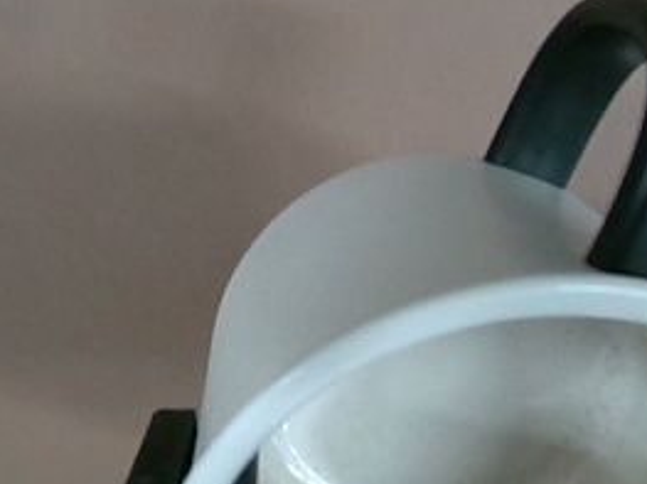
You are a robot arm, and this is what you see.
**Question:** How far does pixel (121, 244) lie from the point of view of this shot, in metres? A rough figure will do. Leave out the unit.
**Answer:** 0.29

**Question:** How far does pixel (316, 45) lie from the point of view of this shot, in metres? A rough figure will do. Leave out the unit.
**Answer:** 0.28

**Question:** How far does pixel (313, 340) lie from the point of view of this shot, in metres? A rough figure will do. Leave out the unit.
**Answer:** 0.12

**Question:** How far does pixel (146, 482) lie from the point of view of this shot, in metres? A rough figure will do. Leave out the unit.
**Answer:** 0.14

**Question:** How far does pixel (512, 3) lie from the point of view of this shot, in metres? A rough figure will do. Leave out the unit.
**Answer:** 0.28

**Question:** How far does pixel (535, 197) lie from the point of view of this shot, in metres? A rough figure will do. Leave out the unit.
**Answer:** 0.15

